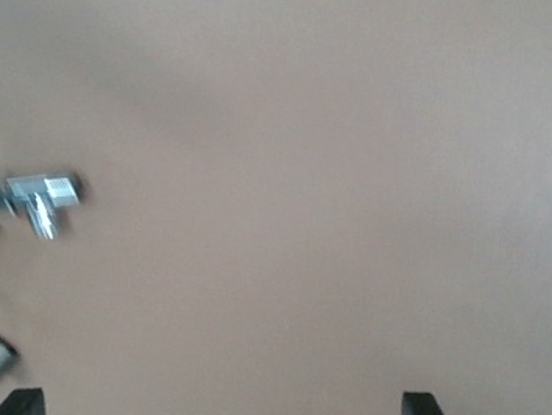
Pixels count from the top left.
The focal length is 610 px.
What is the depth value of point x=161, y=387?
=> about 44 cm
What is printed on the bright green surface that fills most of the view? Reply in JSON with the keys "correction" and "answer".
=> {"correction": "The surface is not bright green; it is a dull beige-grey.", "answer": "No printing is visible on it; it looks plain."}
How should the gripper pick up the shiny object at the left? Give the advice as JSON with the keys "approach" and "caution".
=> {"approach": "Move left until the whole object is in view, then close the fingers across one of its arms.", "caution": "Its surface looks smooth and may be slippery, so grip firmly and check the hold before lifting."}
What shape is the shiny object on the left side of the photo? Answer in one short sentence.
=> It is roughly T-shaped, with a short stem branching off a crosspiece.
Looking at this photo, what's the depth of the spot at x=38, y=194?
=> about 39 cm
